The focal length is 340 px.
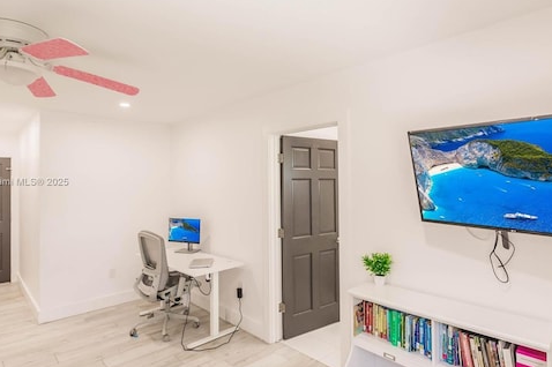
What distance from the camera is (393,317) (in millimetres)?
2066

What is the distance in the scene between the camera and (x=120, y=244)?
14.8 feet

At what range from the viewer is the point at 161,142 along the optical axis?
4880 mm

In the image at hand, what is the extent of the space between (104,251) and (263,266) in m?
2.28

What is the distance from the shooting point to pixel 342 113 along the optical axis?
8.63ft

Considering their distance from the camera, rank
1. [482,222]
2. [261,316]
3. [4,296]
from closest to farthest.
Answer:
[482,222] → [261,316] → [4,296]

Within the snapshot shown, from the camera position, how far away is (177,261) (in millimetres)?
3749

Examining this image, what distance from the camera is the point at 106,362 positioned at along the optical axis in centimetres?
300

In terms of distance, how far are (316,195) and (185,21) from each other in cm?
219

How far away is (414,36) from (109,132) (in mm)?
3832

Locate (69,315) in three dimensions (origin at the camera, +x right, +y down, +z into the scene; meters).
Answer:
(-2.40, 1.55, 4.08)

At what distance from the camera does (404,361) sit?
6.31 feet

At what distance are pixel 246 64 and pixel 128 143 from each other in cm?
275

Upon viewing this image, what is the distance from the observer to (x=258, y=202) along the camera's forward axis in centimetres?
342

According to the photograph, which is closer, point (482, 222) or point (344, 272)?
point (482, 222)

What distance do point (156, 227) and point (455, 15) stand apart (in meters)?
4.32

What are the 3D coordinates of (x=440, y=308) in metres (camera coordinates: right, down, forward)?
(0.93, 0.71, 1.88)

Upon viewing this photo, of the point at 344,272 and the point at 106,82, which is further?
the point at 344,272

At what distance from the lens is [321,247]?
3.61m

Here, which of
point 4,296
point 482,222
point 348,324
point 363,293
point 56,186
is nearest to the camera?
point 482,222

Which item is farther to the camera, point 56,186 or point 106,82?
point 56,186

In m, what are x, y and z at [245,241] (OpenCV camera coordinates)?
(-0.32, 0.62, 3.62)

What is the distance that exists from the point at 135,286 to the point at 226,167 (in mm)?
1598
